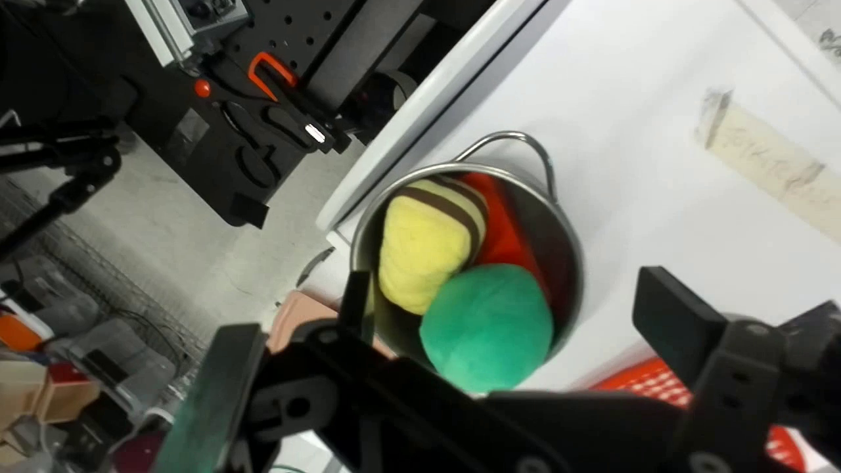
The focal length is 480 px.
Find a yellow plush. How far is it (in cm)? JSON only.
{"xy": [436, 212], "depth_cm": 23.2}
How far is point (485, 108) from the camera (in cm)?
27.0
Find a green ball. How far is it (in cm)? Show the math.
Position in the image: (486, 324)
Edge pixels: (428, 356), (546, 303)
Span in the image = √((546 - 428)² + (356 - 303)²) = 129 px
Physical span ≈ 6.3 cm
Distance from the camera = focal length × physical span / span in the image = 480 × 6.3 / 129 = 23.4 cm
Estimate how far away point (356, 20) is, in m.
0.387
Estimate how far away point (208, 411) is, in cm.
8.9
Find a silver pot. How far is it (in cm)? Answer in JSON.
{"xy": [553, 240], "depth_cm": 25.7}
